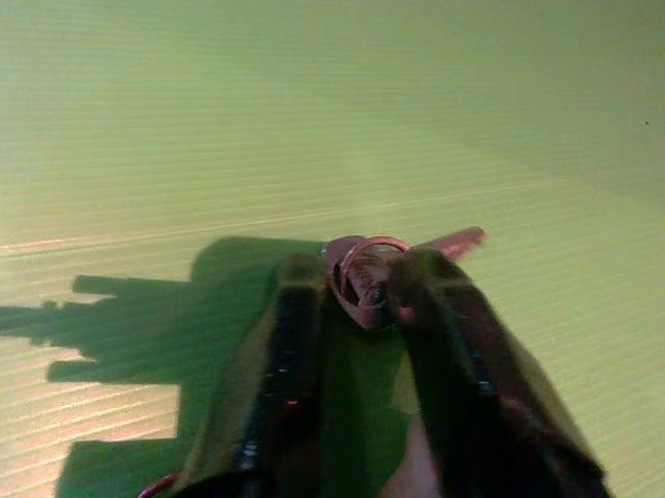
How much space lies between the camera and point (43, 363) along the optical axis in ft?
0.296

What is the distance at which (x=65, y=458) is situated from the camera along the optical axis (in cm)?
8.5

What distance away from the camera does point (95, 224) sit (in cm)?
10.4

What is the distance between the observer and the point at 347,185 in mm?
127

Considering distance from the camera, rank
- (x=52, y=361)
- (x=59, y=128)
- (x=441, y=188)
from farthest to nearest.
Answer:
(x=441, y=188) > (x=59, y=128) > (x=52, y=361)

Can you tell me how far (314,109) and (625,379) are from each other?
0.416 ft

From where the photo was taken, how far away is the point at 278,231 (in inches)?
4.54

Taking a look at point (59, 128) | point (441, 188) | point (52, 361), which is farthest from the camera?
point (441, 188)

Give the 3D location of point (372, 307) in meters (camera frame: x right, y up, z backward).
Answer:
(0.010, -0.015, -0.113)

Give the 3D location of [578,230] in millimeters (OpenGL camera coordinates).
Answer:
(86, 6, -150)

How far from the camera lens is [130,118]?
0.118m

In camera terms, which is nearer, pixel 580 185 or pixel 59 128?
pixel 59 128

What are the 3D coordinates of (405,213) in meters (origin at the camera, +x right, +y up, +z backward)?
(0.022, 0.011, -0.129)

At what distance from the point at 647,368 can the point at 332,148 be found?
0.120m

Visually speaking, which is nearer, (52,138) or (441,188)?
(52,138)

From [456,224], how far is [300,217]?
0.050 metres

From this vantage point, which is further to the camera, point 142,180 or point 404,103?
point 404,103

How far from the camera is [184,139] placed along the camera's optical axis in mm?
119

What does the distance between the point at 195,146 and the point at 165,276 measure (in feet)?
0.127

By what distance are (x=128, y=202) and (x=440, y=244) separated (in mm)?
86

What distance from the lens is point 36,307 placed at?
0.094 metres

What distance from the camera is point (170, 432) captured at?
0.300ft

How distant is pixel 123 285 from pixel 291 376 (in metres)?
0.058
